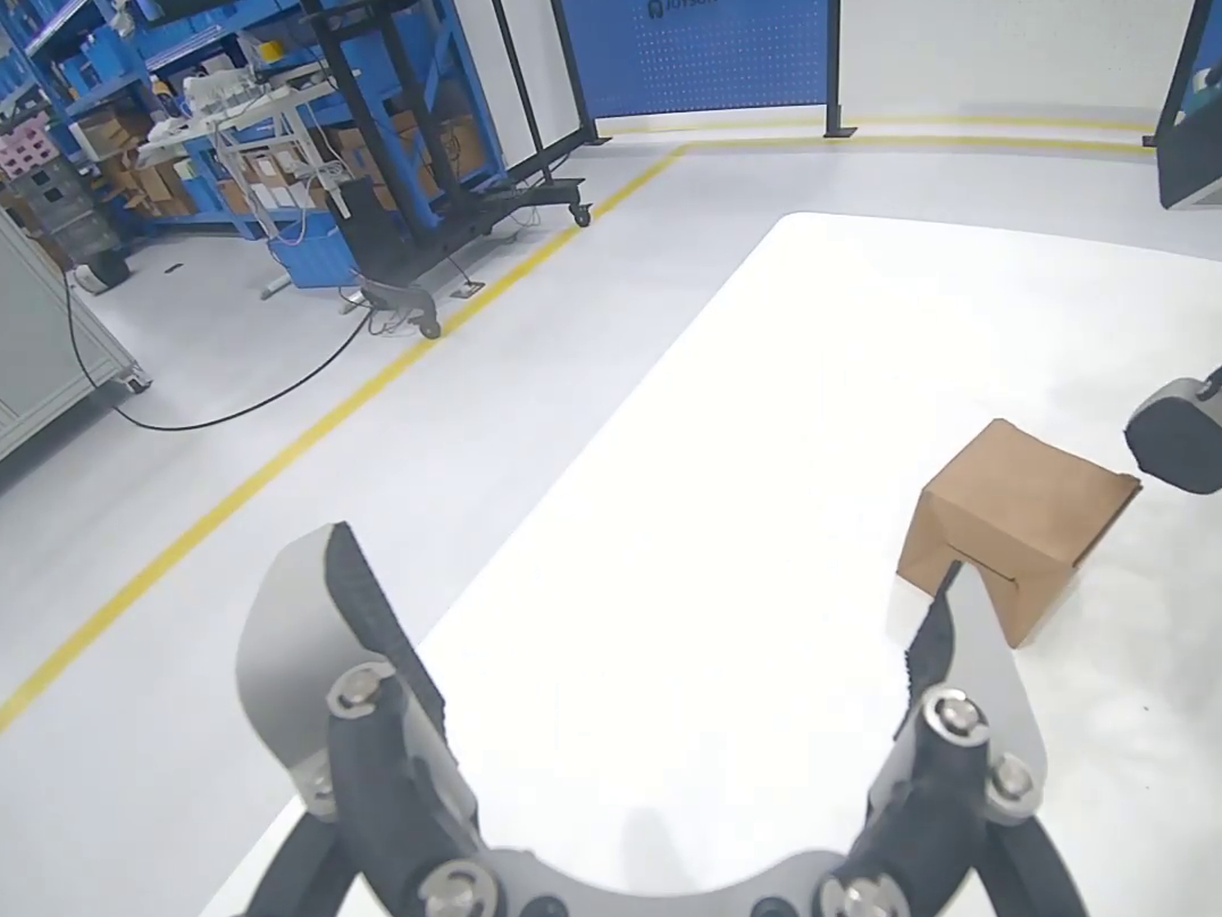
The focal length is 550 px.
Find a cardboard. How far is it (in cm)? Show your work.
Position in the image: (1020, 508)
Edge pixels: (943, 469), (1076, 571)
Size in the image = sqrt((1076 - 943)^2 + (571 - 469)^2) = 168 px
Actual size ≈ 8.3 cm
Depth = focal length * actual size / size in the image = 550 * 8.3 / 168 = 27.2 cm
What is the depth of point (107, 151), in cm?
338.2
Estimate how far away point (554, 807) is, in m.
0.29
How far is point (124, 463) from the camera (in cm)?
180.5
